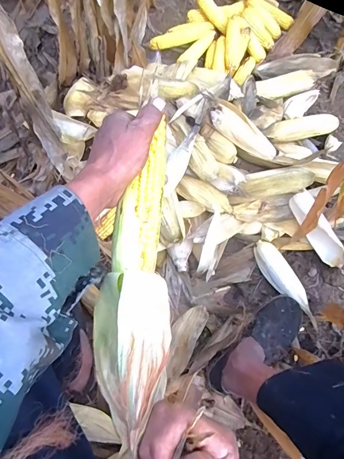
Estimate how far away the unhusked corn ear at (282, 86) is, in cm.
108.7
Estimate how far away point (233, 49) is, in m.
1.104
